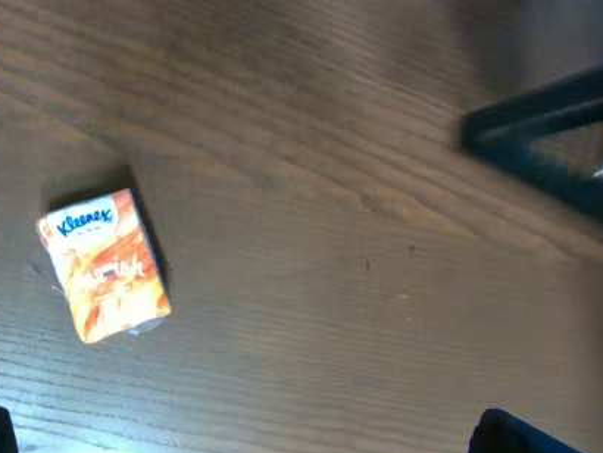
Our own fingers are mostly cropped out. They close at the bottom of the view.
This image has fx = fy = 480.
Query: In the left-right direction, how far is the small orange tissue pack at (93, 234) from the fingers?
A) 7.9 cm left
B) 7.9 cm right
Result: A)
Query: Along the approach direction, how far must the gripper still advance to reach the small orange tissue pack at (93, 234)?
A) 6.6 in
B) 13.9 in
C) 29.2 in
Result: A)
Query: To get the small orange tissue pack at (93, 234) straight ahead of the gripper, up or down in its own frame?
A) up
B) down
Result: B)
